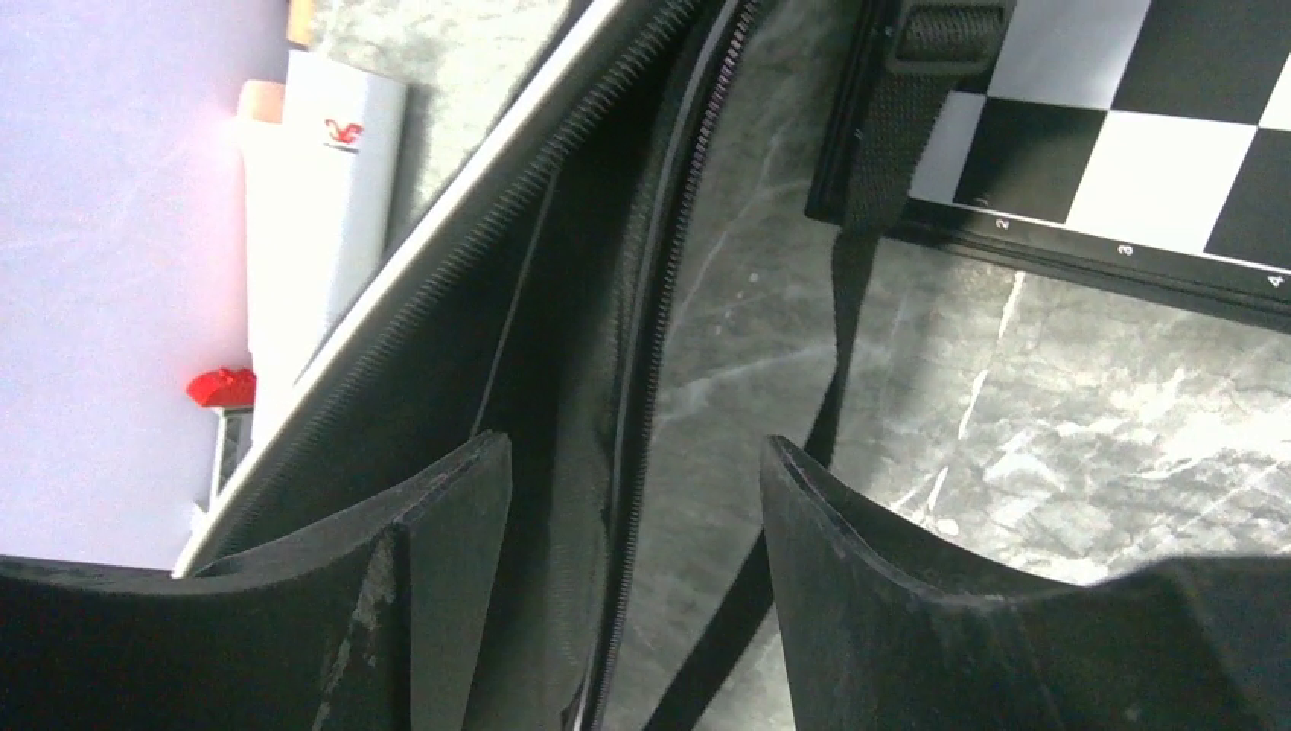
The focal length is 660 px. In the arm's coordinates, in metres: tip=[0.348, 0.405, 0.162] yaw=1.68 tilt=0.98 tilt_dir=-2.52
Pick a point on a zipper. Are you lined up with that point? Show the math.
Zipper: pixel (643, 364)
Spot straight below the gripper: (649, 441)
Error right in the picture ≈ 0.003 m
Error up in the picture ≈ 0.019 m
Picture right, in the arm's axes = (cos(yaw), sin(yaw)) = (cos(1.68), sin(1.68)) = (-0.109, 0.994)
Picture up, in the arm's axes = (-sin(yaw), cos(yaw)) = (-0.994, -0.109)
Move = error right × picture right + error up × picture up = 0.003 × (-0.109, 0.994) + 0.019 × (-0.994, -0.109) = (-0.019, 0.001) m
Target = tip + move = (0.348, 0.405) + (-0.019, 0.001) = (0.329, 0.406) m
Distance to move = √((-0.019)² + 0.001²) = 0.019 m
Lined up (within 0.02 m)? 0.019 < 0.02, so yes
